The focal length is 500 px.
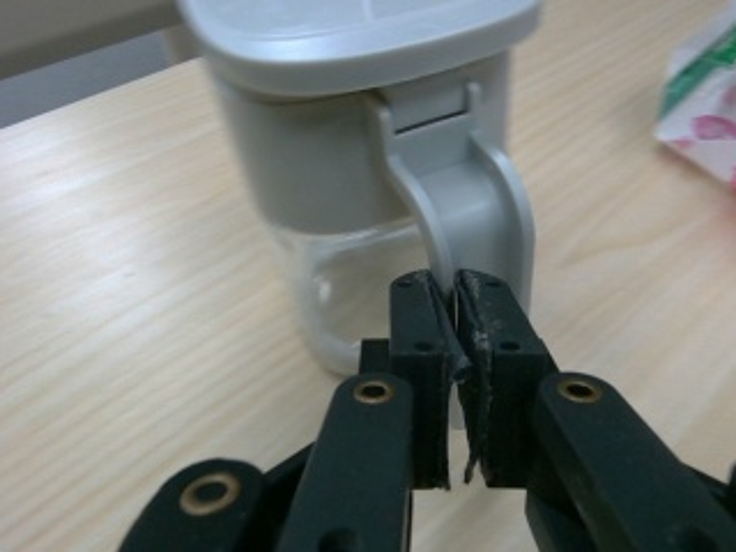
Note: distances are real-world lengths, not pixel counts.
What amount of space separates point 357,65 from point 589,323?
0.450 feet

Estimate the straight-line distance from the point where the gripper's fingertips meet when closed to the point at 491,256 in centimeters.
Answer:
1.9

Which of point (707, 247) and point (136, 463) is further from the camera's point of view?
point (707, 247)

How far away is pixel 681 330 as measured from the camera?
0.172 m

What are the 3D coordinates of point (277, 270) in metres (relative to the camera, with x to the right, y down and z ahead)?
(-0.039, -0.003, 0.224)

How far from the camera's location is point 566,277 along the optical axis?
0.197 m

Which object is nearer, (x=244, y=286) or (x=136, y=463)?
(x=136, y=463)

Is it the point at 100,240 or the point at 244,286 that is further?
the point at 100,240

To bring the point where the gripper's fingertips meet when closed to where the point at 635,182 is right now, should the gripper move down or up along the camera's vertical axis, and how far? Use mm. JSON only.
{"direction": "up", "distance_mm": 53}

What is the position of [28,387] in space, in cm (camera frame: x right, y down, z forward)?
(-12.8, 4.2, 19.7)

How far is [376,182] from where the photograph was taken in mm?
119

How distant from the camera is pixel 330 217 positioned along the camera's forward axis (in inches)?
5.10

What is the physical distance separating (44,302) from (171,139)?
135mm

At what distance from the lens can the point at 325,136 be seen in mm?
104

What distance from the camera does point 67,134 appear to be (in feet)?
1.135

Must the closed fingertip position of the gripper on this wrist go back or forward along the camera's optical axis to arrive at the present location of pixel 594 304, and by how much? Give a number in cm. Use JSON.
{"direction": "forward", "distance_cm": 7.3}

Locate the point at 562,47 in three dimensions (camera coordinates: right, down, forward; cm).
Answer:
(14.0, -16.5, 34.8)

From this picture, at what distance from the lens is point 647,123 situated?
0.267 metres

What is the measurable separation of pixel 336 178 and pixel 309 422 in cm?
9.0

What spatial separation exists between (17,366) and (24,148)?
7.80 inches

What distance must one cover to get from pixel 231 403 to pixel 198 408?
0.037 feet

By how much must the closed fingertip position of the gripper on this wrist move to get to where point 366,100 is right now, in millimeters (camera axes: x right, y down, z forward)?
(-18, -41, -17)

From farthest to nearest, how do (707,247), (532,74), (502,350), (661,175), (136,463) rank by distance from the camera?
(532,74)
(661,175)
(707,247)
(136,463)
(502,350)

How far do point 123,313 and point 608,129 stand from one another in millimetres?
260

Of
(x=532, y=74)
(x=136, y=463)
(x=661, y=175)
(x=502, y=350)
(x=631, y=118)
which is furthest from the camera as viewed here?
(x=532, y=74)

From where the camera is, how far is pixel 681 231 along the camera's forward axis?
206 mm

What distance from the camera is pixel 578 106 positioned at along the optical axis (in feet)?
0.945
